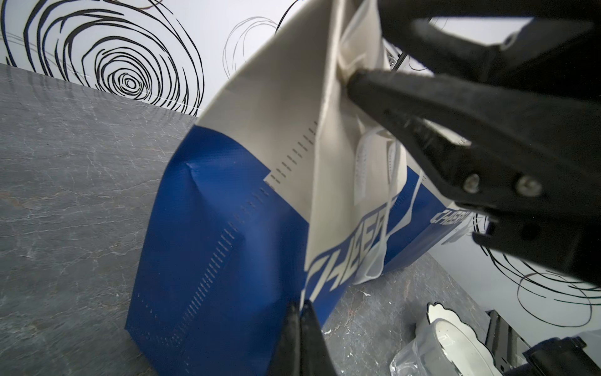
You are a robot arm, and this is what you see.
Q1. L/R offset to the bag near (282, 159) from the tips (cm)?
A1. left: 0.7 centimetres

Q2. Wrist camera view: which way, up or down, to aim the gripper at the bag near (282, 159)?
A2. up

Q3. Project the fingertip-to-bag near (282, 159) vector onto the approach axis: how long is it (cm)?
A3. ~2.6 centimetres

